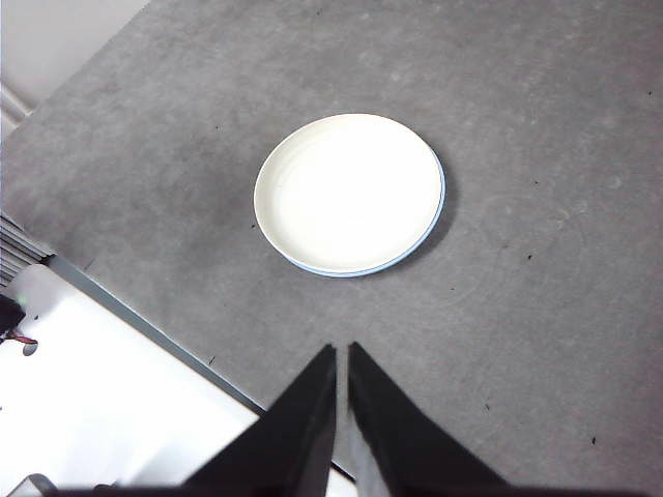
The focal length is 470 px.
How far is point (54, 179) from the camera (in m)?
0.646
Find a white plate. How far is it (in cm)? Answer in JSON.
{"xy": [348, 196], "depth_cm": 51.7}
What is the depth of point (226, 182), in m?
0.577
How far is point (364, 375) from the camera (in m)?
0.101
